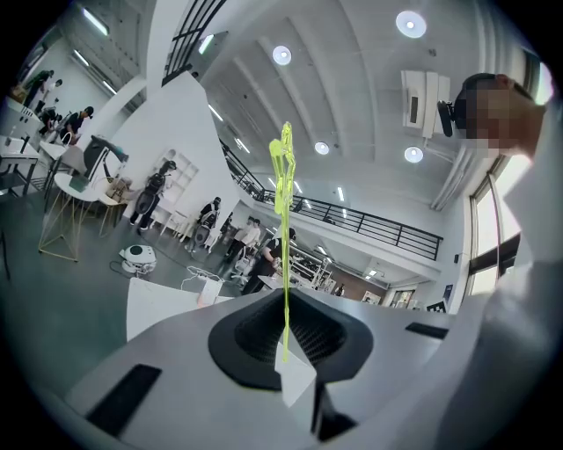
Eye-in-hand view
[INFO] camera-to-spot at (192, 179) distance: 9.9 ft
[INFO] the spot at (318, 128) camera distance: 15.9 ft
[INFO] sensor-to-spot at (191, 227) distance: 10.4 ft
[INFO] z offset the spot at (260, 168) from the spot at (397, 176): 13.1 ft
